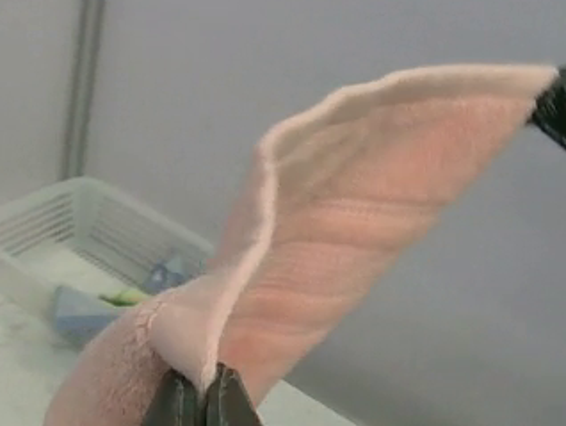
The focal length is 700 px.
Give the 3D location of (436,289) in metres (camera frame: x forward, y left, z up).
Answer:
(0.927, -0.198, -0.101)

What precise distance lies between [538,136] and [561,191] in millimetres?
69

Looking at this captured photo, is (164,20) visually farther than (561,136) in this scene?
Yes

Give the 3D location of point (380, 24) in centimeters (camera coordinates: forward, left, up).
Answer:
(84.2, -10.8, 21.4)

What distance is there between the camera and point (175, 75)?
98.3cm

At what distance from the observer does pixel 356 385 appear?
1.019 m

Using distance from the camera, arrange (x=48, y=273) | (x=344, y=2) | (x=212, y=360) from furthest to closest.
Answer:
(x=48, y=273) → (x=344, y=2) → (x=212, y=360)

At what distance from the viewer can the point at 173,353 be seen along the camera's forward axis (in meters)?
0.139

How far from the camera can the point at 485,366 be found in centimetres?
93.7

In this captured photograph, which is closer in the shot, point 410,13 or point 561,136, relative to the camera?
point 561,136

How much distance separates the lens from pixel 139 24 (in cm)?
97.6

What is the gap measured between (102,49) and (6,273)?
351 millimetres

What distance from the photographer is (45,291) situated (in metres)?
0.894

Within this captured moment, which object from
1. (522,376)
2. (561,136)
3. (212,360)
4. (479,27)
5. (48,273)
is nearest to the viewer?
(212,360)

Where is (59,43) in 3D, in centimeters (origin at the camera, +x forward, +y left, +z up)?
(97.2, 31.1, 23.5)

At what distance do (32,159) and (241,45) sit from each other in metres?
0.361

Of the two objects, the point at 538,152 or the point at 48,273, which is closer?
the point at 538,152

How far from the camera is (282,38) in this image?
2.947ft

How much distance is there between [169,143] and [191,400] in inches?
36.82

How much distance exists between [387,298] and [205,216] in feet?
0.964

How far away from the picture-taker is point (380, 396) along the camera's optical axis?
1014 mm

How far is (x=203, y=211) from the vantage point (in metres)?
1.046

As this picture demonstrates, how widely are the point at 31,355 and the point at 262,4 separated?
542mm
